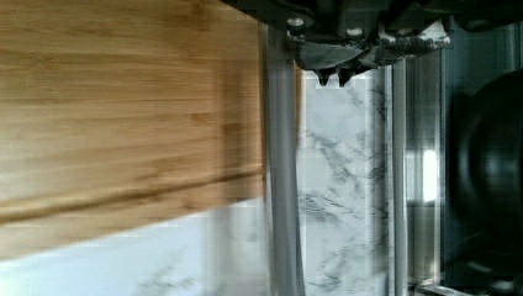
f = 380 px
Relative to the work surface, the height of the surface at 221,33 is 21 mm.
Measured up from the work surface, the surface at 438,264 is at 49 mm.
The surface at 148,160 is 20 mm above the work surface.
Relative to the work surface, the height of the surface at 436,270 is 48 mm.
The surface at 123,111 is 21 mm above the work surface.
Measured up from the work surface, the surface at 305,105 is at 0 mm.
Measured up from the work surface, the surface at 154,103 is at 21 mm.
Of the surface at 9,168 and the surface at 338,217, the surface at 9,168 is higher.
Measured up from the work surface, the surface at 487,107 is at 67 mm.
